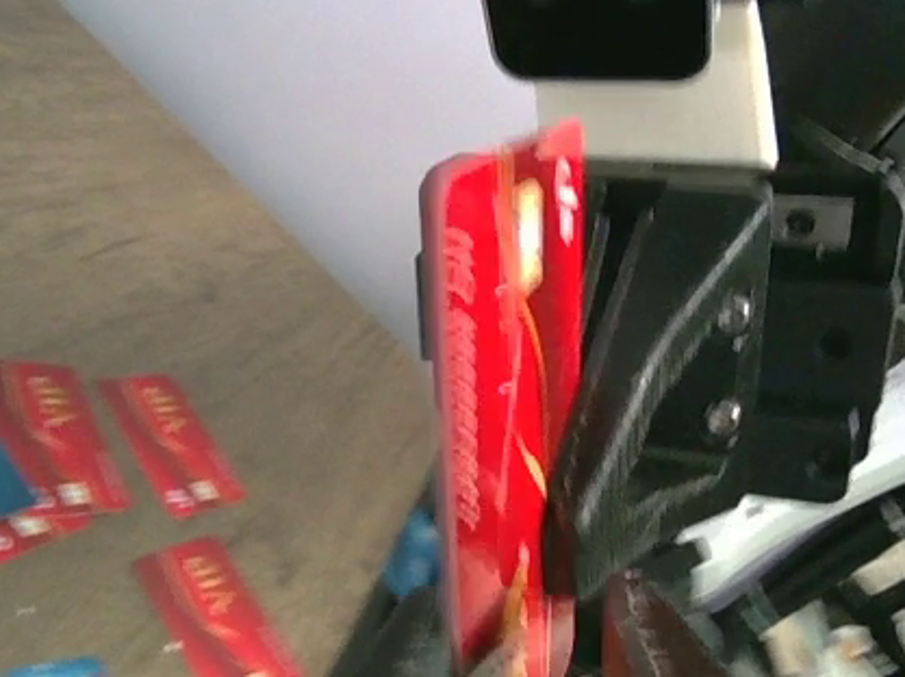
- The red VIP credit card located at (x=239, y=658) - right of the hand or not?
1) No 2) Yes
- 1) No
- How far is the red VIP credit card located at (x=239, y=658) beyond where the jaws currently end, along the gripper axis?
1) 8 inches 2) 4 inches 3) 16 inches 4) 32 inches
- 1) 8 inches
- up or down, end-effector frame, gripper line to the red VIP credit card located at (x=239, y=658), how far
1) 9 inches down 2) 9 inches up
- 1) 9 inches down
